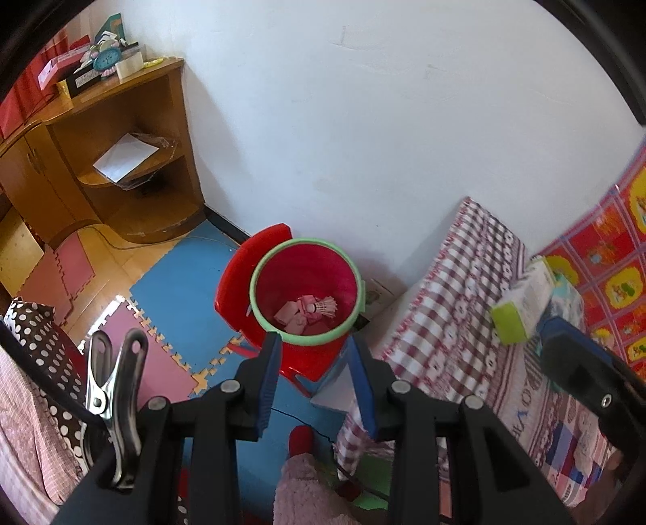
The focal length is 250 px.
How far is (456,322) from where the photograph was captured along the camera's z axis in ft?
0.77

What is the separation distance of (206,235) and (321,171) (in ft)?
2.53

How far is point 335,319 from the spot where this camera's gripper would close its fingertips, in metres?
0.59

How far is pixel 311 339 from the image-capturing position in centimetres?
46.0

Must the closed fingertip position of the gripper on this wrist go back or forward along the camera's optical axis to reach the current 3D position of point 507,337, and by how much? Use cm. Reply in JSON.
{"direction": "forward", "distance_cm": 9.2}

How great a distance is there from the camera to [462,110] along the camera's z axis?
25.7 cm

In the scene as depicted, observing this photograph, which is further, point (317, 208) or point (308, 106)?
point (317, 208)

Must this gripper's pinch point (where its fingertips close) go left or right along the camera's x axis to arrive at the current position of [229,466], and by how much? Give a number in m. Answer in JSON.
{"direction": "left", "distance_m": 0.020}

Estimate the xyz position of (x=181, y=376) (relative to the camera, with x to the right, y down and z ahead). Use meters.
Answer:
(-0.508, 0.390, 0.802)

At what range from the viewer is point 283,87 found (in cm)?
39.7

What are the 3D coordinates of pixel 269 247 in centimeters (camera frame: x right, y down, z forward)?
(-10.5, -6.9, 58.7)

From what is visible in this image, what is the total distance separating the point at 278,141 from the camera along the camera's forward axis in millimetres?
525

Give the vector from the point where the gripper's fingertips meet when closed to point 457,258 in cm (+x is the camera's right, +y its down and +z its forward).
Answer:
(18.6, -5.7, 14.7)

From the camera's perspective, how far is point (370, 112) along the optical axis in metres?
0.35

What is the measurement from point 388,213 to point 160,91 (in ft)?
2.63

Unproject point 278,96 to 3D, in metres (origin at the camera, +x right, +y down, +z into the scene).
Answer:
(-0.073, -0.382, 0.423)

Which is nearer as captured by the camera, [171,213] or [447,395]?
[447,395]

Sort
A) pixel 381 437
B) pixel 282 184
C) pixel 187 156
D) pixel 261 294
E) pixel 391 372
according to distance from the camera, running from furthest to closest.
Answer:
pixel 187 156, pixel 282 184, pixel 261 294, pixel 391 372, pixel 381 437

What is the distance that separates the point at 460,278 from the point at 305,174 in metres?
0.43

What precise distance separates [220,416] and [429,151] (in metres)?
0.44

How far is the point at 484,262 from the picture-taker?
0.28 m

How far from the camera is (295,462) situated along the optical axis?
0.65 metres

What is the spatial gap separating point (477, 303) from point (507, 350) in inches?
3.12

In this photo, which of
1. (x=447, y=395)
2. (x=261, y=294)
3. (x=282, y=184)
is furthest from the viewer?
(x=282, y=184)

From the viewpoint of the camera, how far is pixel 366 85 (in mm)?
315

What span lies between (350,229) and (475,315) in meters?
0.42

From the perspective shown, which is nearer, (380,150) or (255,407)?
(255,407)
